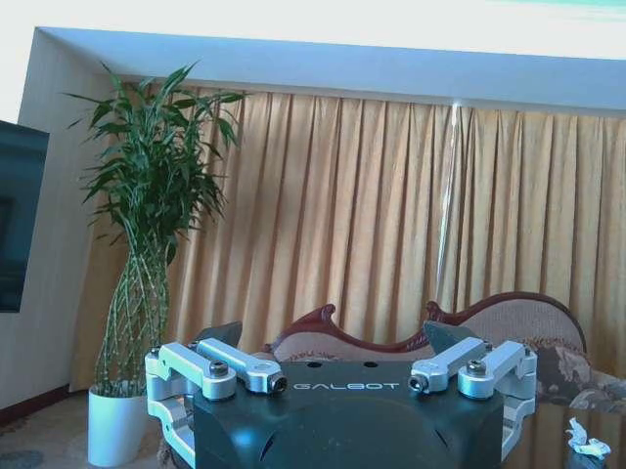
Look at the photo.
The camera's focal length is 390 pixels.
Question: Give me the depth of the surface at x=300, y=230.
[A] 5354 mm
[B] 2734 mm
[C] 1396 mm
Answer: [B] 2734 mm

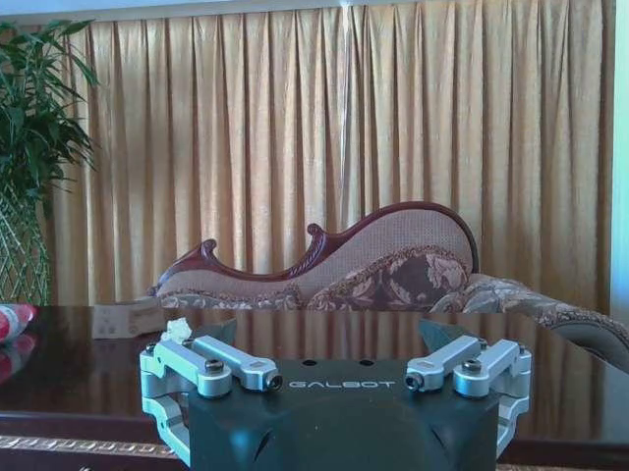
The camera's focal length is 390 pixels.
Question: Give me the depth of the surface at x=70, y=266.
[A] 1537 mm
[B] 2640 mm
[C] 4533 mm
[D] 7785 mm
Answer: [B] 2640 mm

